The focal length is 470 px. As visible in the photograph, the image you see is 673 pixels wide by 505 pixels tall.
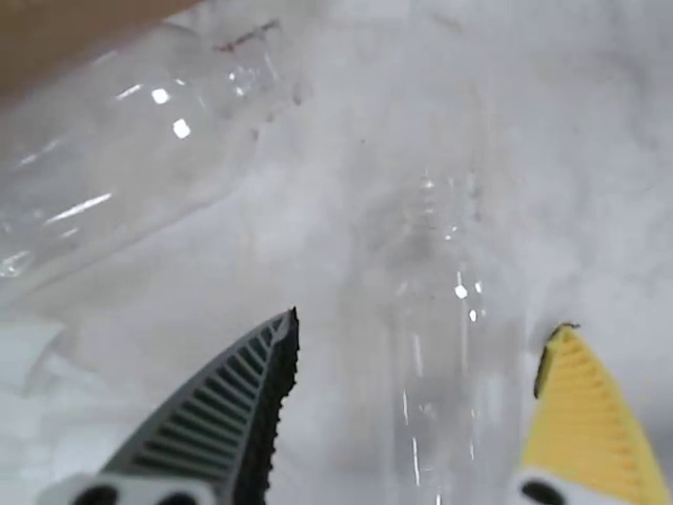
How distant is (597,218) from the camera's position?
0.470 feet

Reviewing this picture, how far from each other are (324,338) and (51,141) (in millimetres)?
102

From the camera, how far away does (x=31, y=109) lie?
0.453 ft

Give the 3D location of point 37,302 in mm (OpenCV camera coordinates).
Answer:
(-99, 16, 157)

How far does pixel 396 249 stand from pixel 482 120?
4.5 cm

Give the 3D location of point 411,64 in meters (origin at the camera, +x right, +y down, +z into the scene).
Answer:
(0.021, -0.053, 0.134)

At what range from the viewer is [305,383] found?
0.16 m

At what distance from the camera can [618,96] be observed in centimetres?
13.4

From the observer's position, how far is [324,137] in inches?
5.51

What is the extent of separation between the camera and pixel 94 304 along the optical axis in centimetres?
15.7

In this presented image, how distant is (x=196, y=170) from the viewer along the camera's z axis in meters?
0.14

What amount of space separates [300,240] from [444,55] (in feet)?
0.22

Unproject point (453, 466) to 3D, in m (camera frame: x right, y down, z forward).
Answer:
(0.041, 0.075, 0.169)

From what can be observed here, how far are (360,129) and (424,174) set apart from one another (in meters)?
0.02

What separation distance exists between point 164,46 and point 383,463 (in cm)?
15.2

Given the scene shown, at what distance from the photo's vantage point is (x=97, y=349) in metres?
0.16

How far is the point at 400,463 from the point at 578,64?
0.458 feet

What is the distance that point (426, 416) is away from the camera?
0.16 m
